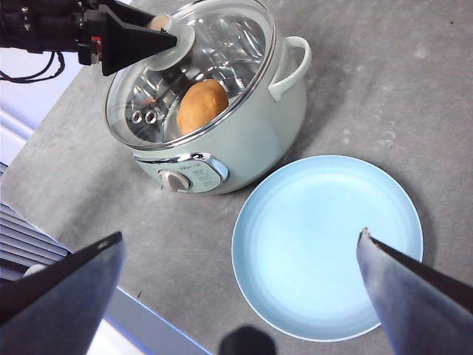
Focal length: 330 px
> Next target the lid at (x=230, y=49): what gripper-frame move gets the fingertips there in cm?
Looks like 1.5 cm left, 6.9 cm up and 37.9 cm forward.
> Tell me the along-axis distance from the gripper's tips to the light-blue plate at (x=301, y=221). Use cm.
Roughly 22.9 cm ahead of the tips.
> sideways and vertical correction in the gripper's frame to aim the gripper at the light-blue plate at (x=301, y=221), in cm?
Aligning the claw with the light-blue plate at (x=301, y=221) in the gripper frame takes 6.9 cm right and 11.8 cm down.
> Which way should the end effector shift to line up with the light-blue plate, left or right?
I'm going with right.
